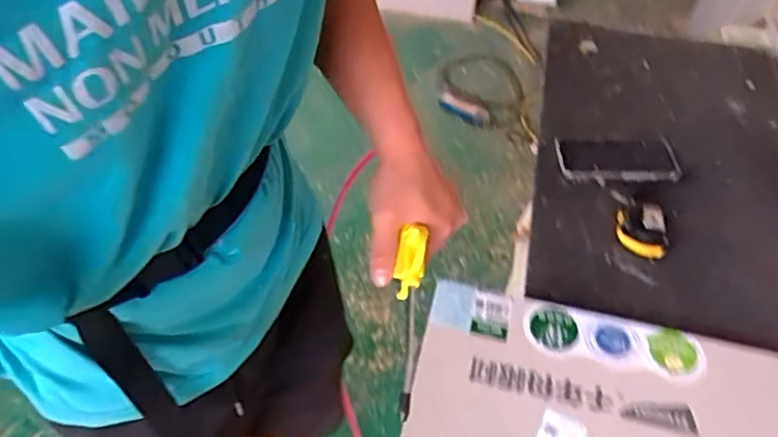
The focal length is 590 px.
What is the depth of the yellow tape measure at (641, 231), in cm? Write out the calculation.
Opposite edges: (645, 203), (646, 258)
Actual span ≈ 6.7 cm
Apparent span = √((646 − 645)² + (258 − 203)²) = 55 px
Depth = focal length × actual span ÷ apparent span = 590 × 6.7 ÷ 55 = 71.9 cm
